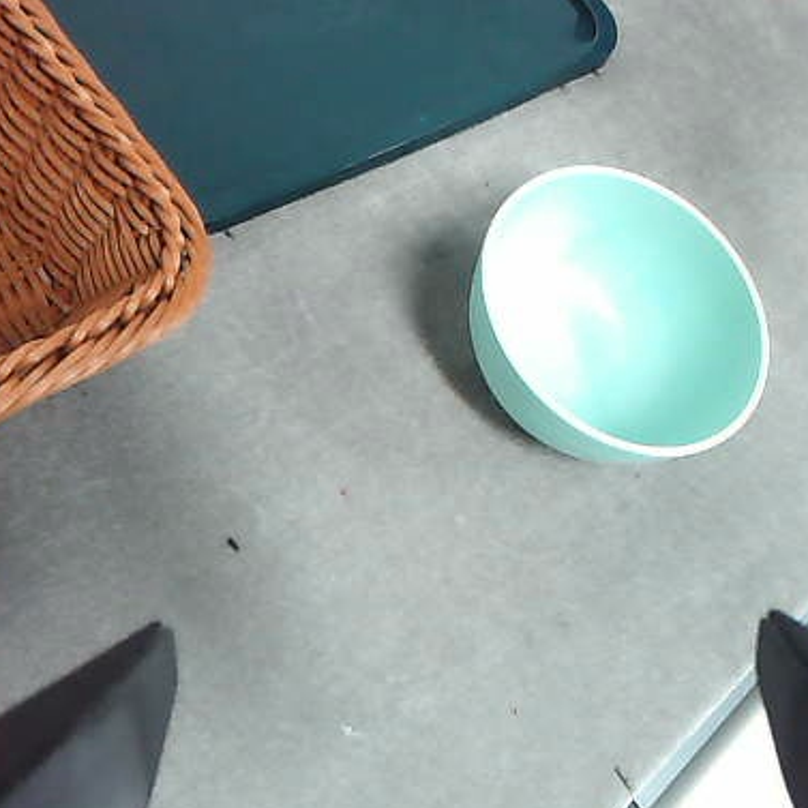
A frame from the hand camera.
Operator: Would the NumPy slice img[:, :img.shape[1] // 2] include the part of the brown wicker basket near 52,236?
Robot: Yes
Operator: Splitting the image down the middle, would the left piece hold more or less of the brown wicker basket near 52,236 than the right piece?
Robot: More
